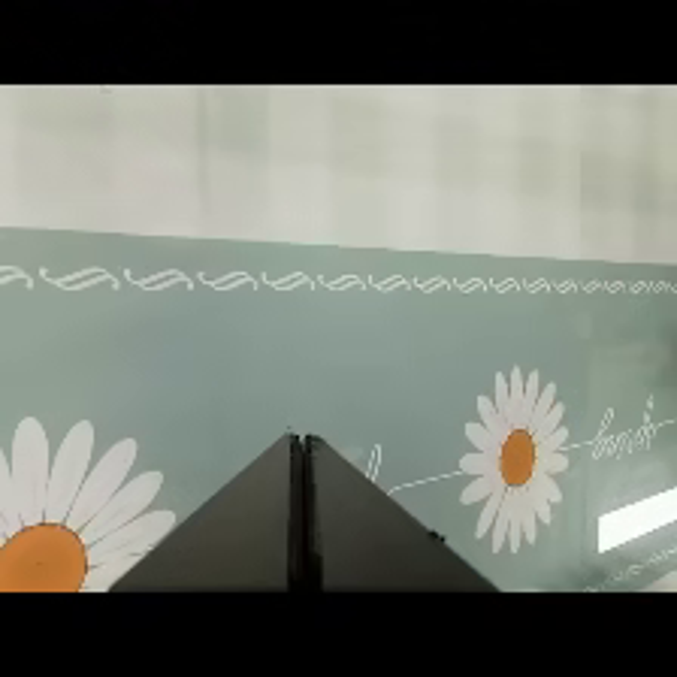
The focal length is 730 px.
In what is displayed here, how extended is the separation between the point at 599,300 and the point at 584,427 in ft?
0.308

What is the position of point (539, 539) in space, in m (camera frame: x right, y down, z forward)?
(0.151, 0.128, 0.490)

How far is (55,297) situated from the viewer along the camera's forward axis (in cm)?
28.1

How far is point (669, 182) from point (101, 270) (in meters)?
0.492

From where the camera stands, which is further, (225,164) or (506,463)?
(506,463)

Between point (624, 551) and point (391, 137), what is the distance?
37.6 cm

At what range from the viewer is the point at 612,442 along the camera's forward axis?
54.7 cm

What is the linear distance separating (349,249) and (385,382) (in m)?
0.075

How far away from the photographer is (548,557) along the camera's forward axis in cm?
49.7

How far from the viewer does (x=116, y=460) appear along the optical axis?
298 millimetres

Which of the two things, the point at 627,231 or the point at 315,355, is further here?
the point at 627,231

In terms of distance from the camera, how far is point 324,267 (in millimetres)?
366

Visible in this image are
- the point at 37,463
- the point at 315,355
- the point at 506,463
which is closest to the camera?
the point at 37,463

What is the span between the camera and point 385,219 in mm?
392

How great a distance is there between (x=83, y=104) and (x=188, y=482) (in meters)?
0.162

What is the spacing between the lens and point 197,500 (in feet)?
1.057

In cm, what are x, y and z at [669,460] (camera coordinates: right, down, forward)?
(29.5, 9.2, 60.6)

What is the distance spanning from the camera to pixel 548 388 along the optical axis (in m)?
0.494

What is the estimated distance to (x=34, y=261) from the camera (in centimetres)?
27.5

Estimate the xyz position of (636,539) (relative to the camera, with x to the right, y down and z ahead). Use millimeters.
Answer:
(253, 150, 573)

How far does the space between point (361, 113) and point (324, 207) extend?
56 millimetres

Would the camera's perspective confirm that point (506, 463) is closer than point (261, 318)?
No

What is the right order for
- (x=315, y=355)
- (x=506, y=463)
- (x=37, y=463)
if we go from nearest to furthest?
(x=37, y=463) < (x=315, y=355) < (x=506, y=463)
